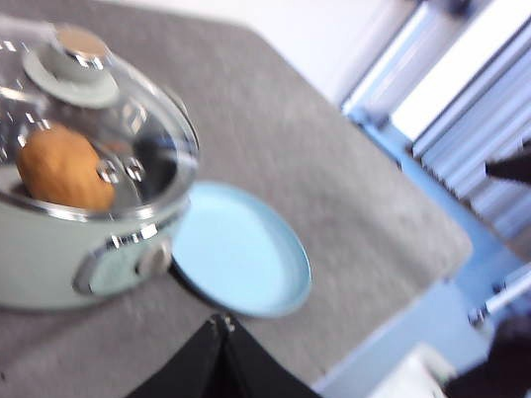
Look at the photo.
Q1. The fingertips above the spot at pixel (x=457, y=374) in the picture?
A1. Yes

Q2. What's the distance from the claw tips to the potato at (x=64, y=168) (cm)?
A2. 27.7 cm

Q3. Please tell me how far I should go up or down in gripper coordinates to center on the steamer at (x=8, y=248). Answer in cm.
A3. 3.9 cm down

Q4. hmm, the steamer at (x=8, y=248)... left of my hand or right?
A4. Left

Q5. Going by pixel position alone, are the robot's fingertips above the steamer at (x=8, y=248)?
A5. No

